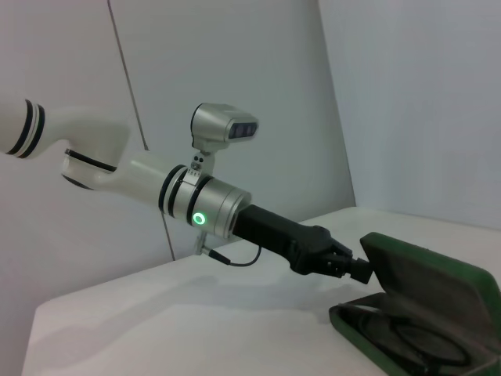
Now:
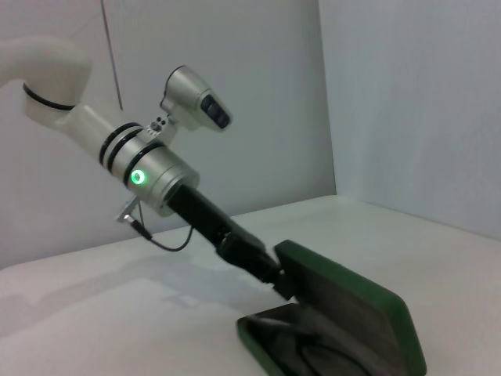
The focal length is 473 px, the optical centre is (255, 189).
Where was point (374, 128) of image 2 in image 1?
[388, 138]
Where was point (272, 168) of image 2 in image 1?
[292, 186]
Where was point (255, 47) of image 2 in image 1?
[266, 71]
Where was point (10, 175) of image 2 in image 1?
[44, 212]
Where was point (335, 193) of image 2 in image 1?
[355, 204]
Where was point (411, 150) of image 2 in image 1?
[427, 155]
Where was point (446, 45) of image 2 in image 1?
[451, 52]
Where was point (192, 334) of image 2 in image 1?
[234, 347]
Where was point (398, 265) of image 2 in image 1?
hidden
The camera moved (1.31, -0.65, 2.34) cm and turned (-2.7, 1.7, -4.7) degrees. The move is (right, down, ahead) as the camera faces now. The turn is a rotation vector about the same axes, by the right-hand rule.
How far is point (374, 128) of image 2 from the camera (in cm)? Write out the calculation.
In image 1: (388, 138)
Lens distortion: small
With the camera's turn undone = (388, 138) rotated by (2.7, -1.7, 4.7) degrees = (378, 126)
Disparity in x = 378 − 374 = 4 px, too small to triangulate
Depth ≈ 74.7 cm
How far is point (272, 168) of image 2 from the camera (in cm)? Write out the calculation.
In image 1: (292, 186)
Lens distortion: small
With the camera's turn undone = (292, 186) rotated by (2.7, -1.7, 4.7) degrees = (279, 166)
Disparity in x = 279 − 272 = 7 px, too small to triangulate
Depth ≈ 89.1 cm
